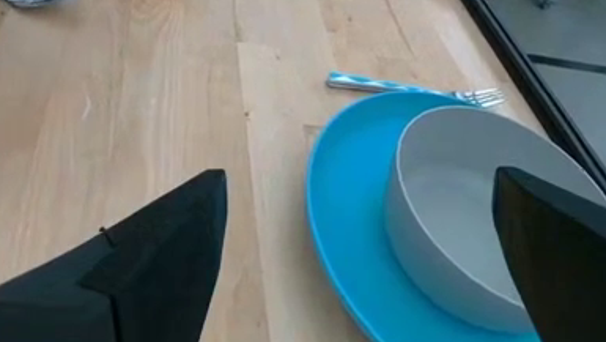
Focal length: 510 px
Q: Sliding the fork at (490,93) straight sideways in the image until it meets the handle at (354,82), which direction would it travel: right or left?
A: left
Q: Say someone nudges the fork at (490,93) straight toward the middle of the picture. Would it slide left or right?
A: left
